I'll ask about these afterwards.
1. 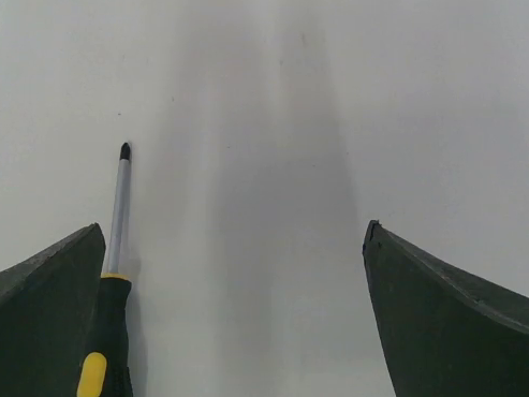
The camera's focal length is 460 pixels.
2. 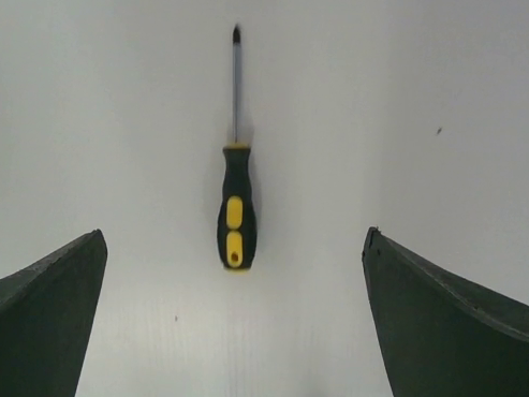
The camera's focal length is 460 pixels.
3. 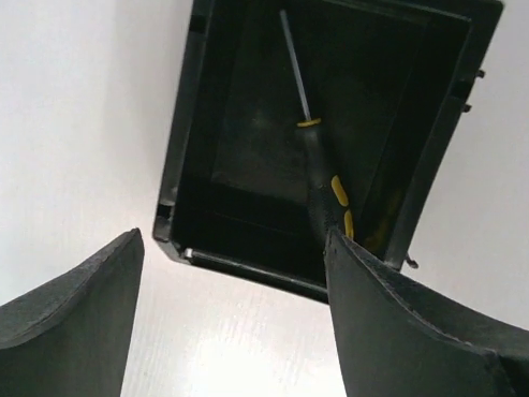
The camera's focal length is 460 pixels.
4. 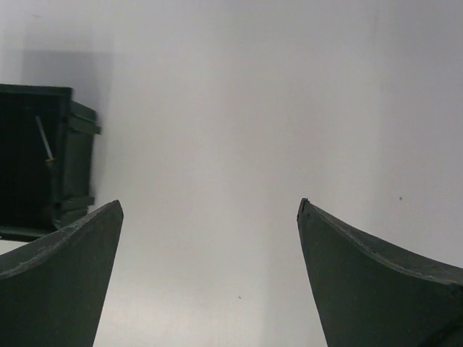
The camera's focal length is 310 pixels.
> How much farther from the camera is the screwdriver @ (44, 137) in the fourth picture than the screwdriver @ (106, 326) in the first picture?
208 mm
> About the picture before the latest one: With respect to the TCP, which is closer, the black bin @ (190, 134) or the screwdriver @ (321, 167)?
the black bin
